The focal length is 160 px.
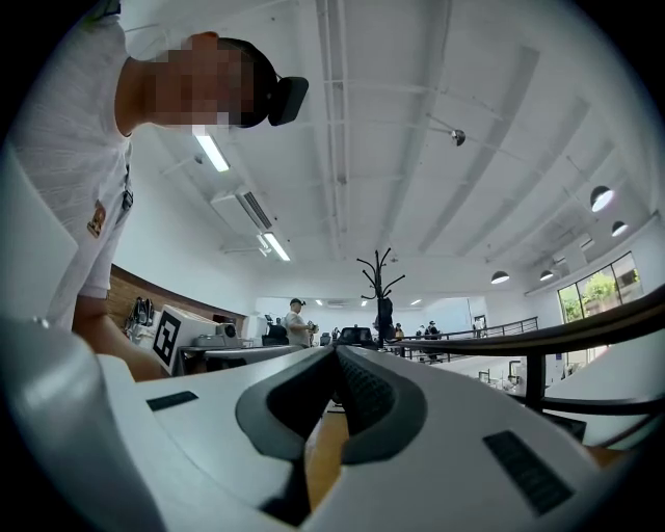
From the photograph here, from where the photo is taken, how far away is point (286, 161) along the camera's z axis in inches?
100.54

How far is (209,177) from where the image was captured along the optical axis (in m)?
2.402

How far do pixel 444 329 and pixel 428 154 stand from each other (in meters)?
5.932

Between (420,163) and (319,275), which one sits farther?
(319,275)

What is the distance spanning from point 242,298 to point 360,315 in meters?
3.973

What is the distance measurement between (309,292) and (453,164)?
5222 mm

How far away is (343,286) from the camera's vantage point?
5295 mm

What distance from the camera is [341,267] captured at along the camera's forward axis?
17.954 feet

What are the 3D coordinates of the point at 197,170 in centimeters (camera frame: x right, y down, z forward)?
(-263.2, -188.4, 222.9)

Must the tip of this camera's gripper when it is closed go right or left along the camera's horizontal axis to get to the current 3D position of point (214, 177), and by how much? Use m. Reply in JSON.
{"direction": "left", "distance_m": 2.318}

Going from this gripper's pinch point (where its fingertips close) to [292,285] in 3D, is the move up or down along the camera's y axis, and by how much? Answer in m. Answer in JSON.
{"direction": "down", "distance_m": 0.564}

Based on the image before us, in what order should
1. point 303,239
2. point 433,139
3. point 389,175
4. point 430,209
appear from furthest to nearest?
1. point 303,239
2. point 430,209
3. point 389,175
4. point 433,139

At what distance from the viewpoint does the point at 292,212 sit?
3714mm

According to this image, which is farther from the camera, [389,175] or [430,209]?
[430,209]

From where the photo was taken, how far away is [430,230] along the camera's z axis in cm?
419.4

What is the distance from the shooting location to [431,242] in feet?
14.606

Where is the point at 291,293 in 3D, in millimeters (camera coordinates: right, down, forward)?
(-1422, 896, 5275)

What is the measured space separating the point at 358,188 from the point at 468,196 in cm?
262.5

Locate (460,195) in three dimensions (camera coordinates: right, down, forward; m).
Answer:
(3.059, -1.716, 2.984)

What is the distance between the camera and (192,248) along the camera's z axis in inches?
116.60

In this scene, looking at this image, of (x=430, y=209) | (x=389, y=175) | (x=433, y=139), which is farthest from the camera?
(x=430, y=209)

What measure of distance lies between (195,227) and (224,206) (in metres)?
1.381

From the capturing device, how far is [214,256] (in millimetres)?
3627

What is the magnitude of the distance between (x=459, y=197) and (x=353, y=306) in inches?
178.23

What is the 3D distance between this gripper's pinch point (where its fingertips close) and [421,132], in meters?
3.212

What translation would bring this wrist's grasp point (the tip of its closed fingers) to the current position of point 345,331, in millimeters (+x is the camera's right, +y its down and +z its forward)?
(143, 651, 1540)
